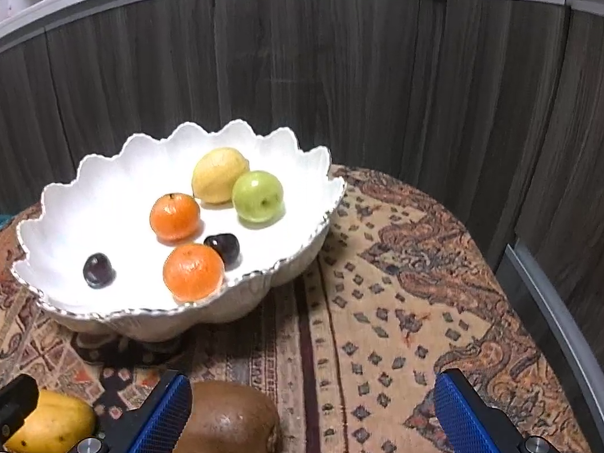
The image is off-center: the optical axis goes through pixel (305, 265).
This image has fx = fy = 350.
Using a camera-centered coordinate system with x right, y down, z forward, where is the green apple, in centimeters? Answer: (-4.8, -7.0, 30.0)
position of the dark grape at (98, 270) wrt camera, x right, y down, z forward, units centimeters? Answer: (-17.4, -0.4, 25.0)
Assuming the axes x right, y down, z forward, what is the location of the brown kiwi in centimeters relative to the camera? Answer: (-3.7, 7.4, 14.3)
